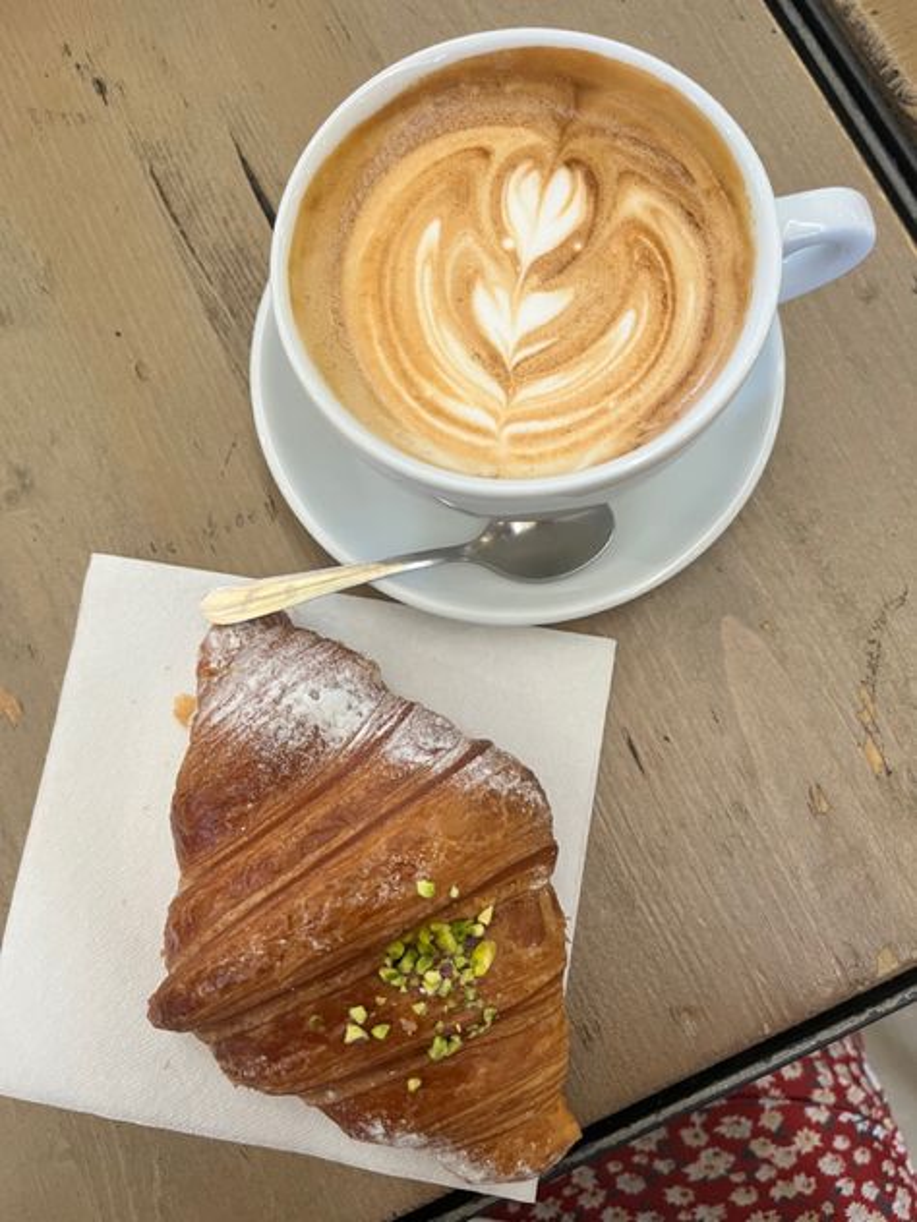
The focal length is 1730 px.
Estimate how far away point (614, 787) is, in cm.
46.3
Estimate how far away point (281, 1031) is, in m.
0.42
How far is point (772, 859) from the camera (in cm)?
46.1
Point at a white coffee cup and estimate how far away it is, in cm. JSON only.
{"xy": [776, 279], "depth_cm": 39.2}
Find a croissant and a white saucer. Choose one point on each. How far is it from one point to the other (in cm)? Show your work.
Croissant: at (366, 909), depth ≈ 41.6 cm
White saucer: at (422, 521), depth ≈ 45.6 cm
Offset across the image ≈ 9.7 cm
Depth offset = 45.6 - 41.6 = 4.0 cm
Distance = √(offset across the image² + depth offset²) = √(9.7² + 4.0²) = 10.5 cm
